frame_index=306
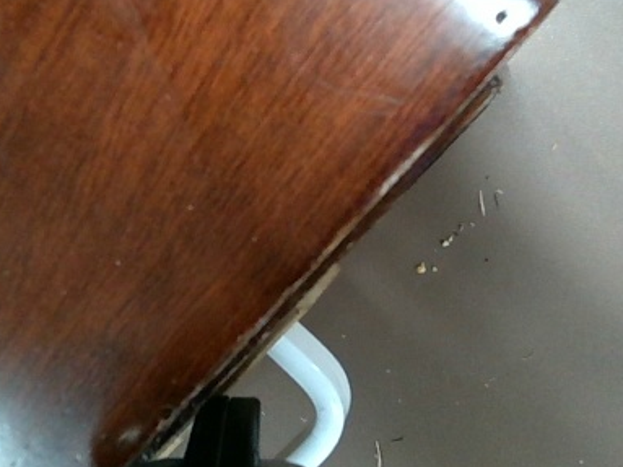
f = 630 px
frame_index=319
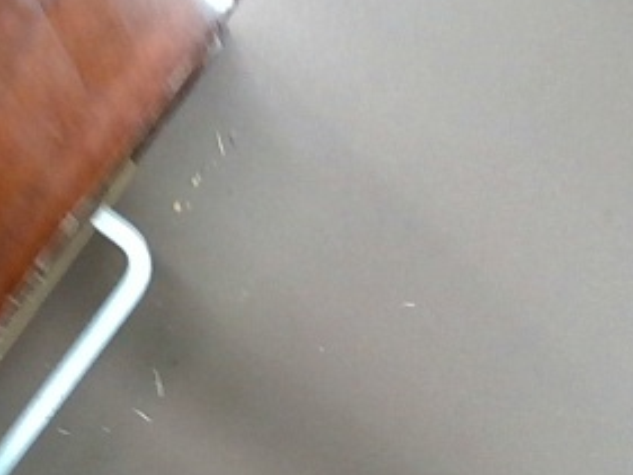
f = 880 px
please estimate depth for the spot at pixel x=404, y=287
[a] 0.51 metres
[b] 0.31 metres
[a] 0.51 metres
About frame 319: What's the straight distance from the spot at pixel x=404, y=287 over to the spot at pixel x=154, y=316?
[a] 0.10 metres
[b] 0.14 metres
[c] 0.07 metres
[b] 0.14 metres
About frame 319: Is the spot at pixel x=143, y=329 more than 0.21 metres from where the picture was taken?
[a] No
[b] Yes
[b] Yes
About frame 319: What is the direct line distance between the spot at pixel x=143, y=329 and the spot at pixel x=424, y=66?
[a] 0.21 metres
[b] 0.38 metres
[a] 0.21 metres
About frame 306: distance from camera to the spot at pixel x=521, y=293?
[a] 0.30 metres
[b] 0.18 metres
[a] 0.30 metres
